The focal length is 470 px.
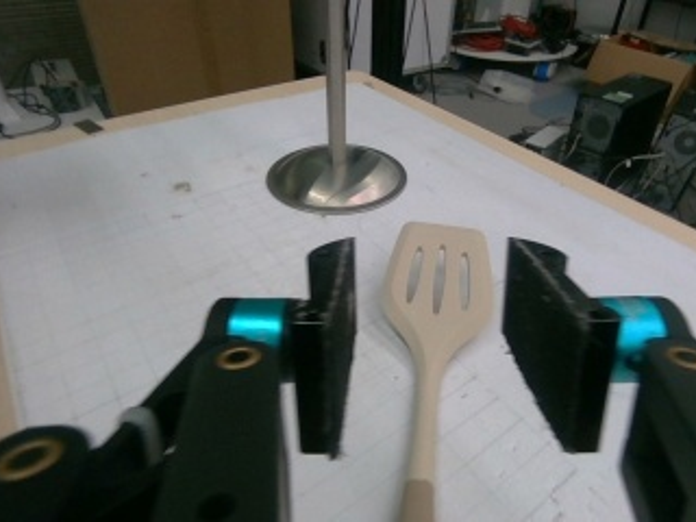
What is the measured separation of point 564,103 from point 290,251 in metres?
2.613

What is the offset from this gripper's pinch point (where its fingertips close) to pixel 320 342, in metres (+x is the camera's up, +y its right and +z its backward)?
(-0.006, -0.021, 0.038)

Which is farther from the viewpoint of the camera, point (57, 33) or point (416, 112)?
point (57, 33)

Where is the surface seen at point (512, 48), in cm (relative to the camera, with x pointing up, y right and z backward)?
(127.9, 99.2, -277.2)

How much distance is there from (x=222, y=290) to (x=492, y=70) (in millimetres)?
2838

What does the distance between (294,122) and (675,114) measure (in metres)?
1.398

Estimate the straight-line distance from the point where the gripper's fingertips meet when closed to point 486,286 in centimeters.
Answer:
23.2

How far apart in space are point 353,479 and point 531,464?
0.326 ft

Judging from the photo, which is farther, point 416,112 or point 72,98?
point 72,98

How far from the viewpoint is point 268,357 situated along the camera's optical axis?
66mm

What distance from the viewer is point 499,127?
2277mm

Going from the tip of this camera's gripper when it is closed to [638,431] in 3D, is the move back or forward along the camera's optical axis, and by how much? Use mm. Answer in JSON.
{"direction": "back", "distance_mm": 46}

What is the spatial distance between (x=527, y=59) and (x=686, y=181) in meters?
1.536

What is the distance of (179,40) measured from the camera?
1811 mm

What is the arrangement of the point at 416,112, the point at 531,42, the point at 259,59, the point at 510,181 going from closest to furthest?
1. the point at 510,181
2. the point at 416,112
3. the point at 259,59
4. the point at 531,42

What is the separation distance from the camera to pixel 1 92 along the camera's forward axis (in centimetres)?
196.3

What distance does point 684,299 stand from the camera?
0.354m

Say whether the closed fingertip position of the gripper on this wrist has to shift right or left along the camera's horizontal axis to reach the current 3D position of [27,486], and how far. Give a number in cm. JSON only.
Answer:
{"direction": "left", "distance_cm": 4.9}

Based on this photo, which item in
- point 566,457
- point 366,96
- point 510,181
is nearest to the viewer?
point 566,457

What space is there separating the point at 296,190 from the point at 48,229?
8.82 inches

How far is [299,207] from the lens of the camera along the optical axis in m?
0.460

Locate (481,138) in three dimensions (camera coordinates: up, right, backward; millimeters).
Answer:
(158, 172, -595)

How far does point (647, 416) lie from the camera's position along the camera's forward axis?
63 millimetres

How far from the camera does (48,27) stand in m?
2.200

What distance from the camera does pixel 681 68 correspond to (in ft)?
6.777

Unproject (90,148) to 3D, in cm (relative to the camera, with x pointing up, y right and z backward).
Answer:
(13.0, -29.7, -56.8)
